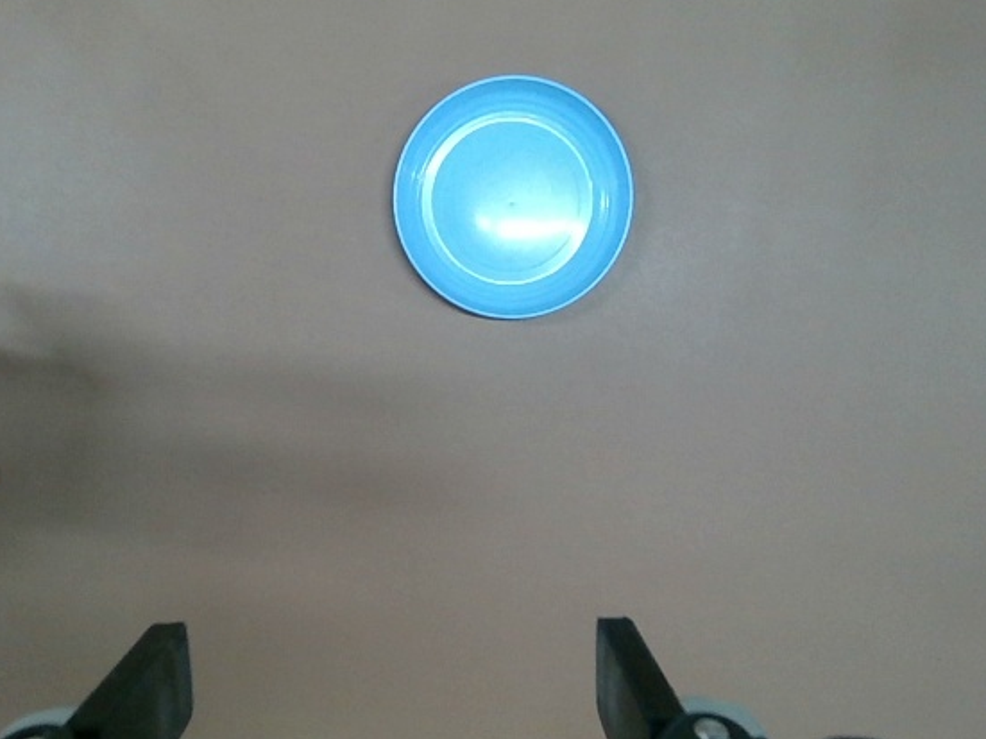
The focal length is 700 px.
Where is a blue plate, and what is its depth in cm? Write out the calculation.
Location: (514, 172)
Edge pixels: (513, 76), (513, 317)
Span in the image = 317 − 76 = 241 px
Real span ≈ 19.7 cm
Depth = focal length × real span ÷ span in the image = 700 × 19.7 ÷ 241 = 57.2 cm
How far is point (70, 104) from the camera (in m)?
0.60
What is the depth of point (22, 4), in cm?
59.2
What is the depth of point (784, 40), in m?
0.57
